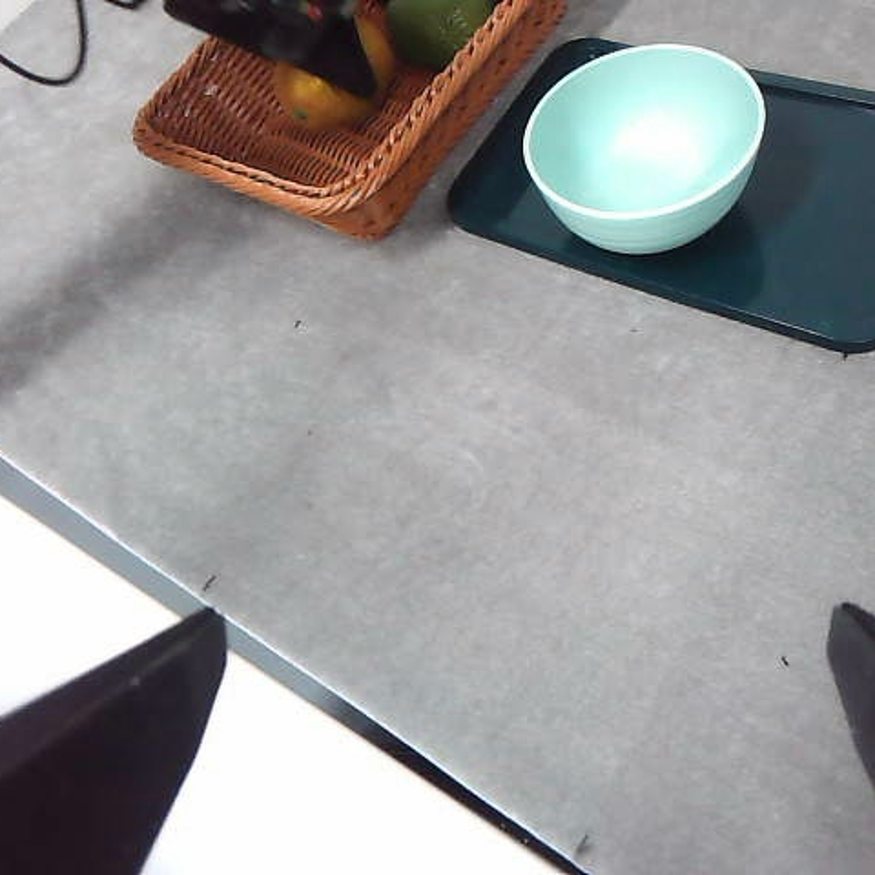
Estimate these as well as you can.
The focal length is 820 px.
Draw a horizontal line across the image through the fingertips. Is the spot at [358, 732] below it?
Yes.
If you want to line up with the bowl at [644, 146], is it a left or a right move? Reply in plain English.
Measured against the claw, the bowl at [644, 146] lies right.
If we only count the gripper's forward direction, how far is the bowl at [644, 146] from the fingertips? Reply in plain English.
Along where the gripper points, the separation between its tips and the bowl at [644, 146] is 39 cm.
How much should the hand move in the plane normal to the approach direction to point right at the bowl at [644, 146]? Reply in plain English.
To line the gripper up with the bowl at [644, 146] in its own frame, it should move 7 cm right and 6 cm up.
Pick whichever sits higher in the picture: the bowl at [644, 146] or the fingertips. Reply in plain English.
The bowl at [644, 146] is higher in the picture.
